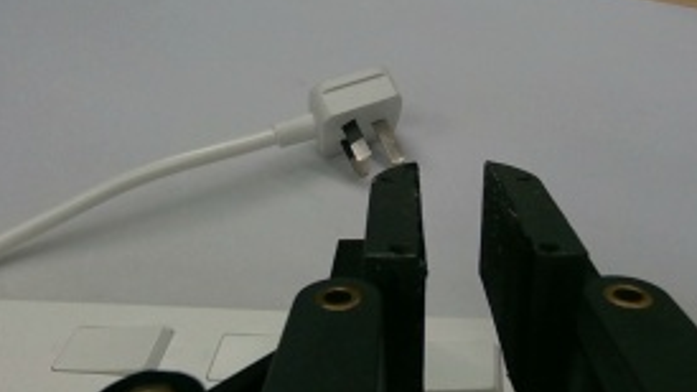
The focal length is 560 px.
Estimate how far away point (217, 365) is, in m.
0.140
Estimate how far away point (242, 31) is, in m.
0.349
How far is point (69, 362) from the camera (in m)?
0.145
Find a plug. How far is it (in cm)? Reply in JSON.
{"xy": [357, 98], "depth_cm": 22.0}
